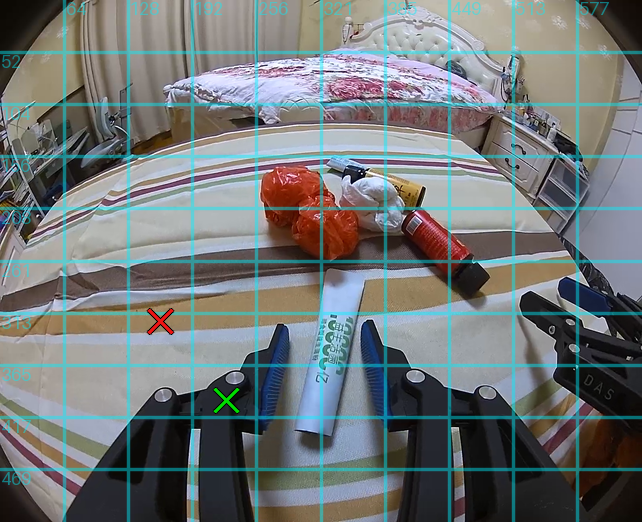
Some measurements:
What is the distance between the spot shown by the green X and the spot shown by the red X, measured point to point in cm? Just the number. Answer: 9.1
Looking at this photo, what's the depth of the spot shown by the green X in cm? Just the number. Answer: 6.6
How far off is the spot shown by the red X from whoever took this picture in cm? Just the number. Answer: 12.4
